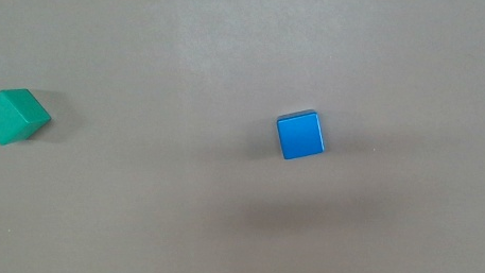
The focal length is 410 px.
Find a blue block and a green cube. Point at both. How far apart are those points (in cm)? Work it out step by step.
Blue block: pixel (301, 139), depth ≈ 49.4 cm
Green cube: pixel (14, 115), depth ≈ 48.8 cm
Gap in the image plane ≈ 34.6 cm
Depth gap = 49.4 - 48.8 = 0.6 cm
Distance = sqrt(gap in the image plane^2 + depth gap^2) = sqrt(34.6^2 + 0.6^2) = 34.6 cm
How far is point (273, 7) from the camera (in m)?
0.506
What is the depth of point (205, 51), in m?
0.518
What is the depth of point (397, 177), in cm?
55.1
